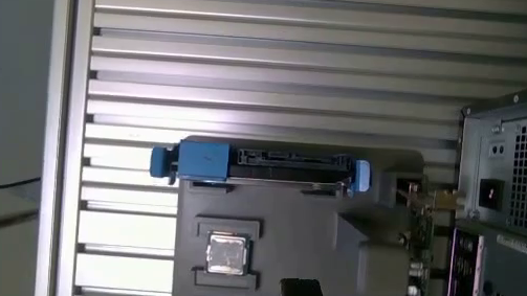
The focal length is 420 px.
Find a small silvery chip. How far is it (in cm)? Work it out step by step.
Location: (226, 249)
Edge pixels: (206, 252), (246, 255)
Apparent size = √((246 - 206)² + (255 - 252)²) = 40 px
True size ≈ 3.4 cm
Distance from the camera = focal length × true size / apparent size = 420 × 3.4 / 40 = 35.7 cm
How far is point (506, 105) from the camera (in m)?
0.300
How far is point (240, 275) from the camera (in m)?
0.358
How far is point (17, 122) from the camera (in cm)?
119.1
